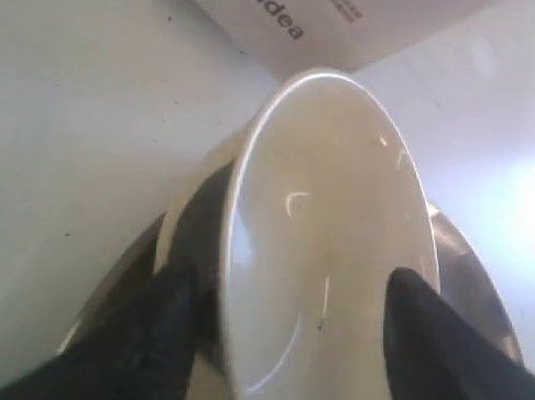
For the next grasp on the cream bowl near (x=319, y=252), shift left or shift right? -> right
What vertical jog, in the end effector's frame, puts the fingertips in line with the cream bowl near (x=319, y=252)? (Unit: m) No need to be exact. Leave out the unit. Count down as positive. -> 0.03
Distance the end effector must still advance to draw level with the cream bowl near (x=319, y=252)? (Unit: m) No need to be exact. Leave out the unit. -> 0.08
